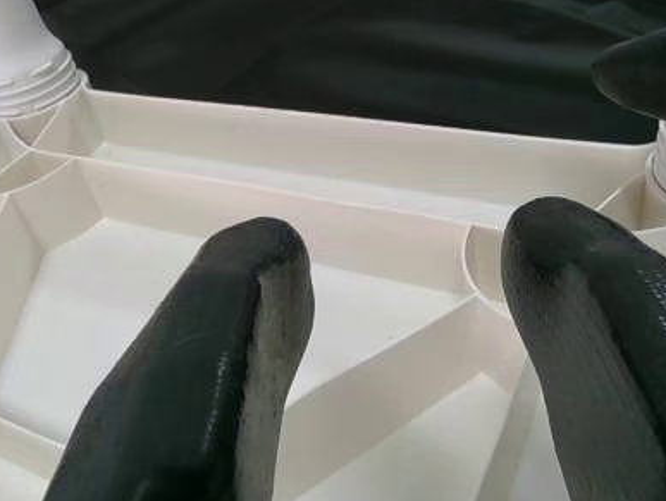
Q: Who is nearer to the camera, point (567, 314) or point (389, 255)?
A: Point (567, 314) is closer.
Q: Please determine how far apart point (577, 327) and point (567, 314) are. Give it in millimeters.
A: I get 4 millimetres.
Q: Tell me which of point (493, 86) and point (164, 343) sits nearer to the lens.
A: It looks like point (164, 343) is nearer.
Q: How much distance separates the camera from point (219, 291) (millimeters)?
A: It's about 73 millimetres away.
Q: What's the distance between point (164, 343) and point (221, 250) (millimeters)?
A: It's about 20 millimetres.
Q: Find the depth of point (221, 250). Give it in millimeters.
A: 84 millimetres.
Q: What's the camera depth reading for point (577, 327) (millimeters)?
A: Somewhere near 75 millimetres.
